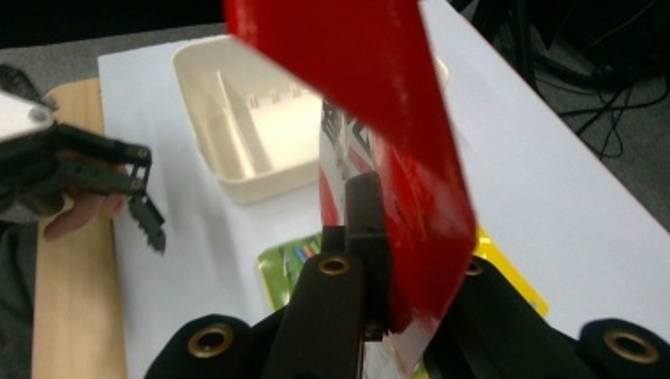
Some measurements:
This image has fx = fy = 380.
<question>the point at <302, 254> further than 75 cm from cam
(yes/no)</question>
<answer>No.</answer>
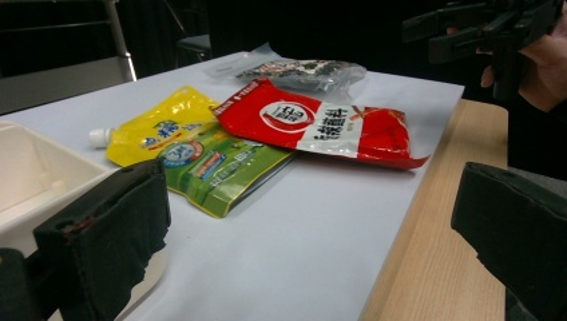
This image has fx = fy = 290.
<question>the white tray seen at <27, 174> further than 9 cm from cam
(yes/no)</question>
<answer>Yes.</answer>
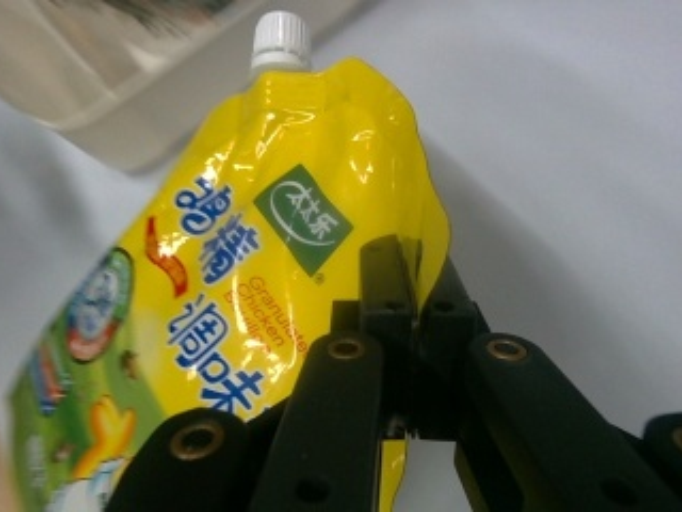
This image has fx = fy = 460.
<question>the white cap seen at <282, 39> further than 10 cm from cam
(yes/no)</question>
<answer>Yes.</answer>
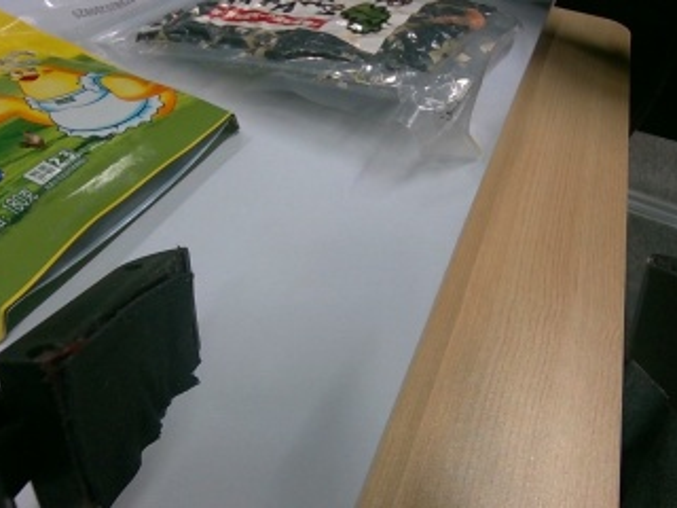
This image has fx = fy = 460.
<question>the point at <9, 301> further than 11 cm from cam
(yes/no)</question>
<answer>Yes.</answer>
